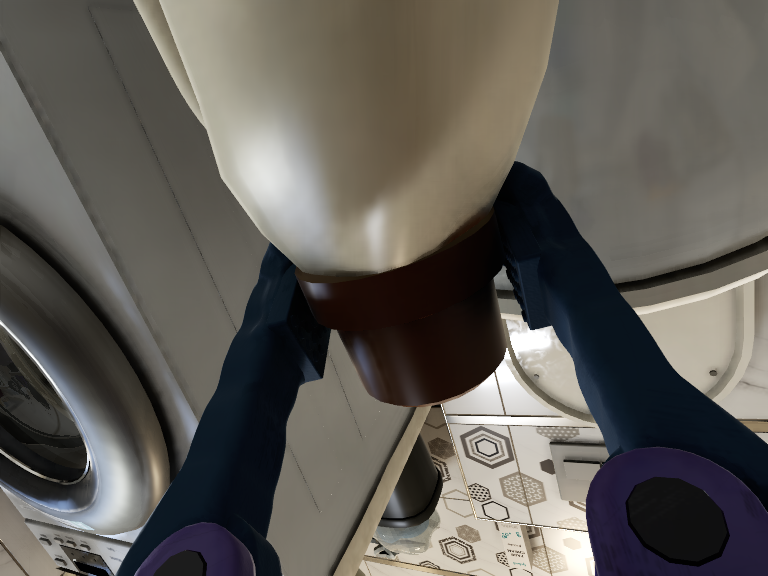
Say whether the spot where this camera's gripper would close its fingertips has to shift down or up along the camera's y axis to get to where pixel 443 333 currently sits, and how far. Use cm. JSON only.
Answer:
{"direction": "down", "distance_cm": 2.4}

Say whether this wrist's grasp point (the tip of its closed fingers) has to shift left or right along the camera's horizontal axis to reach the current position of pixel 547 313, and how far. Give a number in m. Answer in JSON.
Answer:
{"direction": "right", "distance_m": 0.030}

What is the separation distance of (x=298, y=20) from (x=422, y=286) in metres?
0.051

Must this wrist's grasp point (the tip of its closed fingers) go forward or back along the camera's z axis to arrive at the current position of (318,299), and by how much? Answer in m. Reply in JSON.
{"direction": "back", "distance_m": 0.033}

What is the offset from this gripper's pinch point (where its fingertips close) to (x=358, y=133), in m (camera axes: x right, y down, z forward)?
(-0.010, -0.010, -0.066)

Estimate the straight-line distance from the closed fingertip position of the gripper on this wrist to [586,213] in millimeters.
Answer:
171

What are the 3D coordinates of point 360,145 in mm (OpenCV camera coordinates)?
(-4, -22, 70)

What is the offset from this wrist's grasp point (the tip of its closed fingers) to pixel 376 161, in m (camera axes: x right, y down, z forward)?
(-0.007, -0.006, -0.063)

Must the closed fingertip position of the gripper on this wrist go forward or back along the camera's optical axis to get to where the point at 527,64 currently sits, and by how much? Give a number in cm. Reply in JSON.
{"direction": "back", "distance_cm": 6.0}

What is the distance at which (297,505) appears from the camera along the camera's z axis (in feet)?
1.892

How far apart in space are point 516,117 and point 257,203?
0.056 m

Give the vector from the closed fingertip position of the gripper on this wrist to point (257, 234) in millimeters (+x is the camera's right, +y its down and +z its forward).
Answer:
(-164, -53, 432)

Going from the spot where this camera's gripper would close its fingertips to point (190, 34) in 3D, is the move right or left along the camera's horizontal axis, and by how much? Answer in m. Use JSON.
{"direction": "left", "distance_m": 0.040}

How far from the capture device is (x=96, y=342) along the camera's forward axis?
17.24 inches

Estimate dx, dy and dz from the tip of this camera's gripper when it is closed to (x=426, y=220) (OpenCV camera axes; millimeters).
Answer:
(2, 1, -52)

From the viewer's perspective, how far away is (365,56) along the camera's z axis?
0.062 metres

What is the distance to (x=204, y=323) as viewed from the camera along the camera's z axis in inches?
18.93

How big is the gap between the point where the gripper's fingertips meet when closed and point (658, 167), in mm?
191

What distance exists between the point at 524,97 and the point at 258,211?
6.0 centimetres

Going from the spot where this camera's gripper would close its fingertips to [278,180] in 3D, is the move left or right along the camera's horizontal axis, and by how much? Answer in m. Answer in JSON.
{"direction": "left", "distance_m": 0.026}
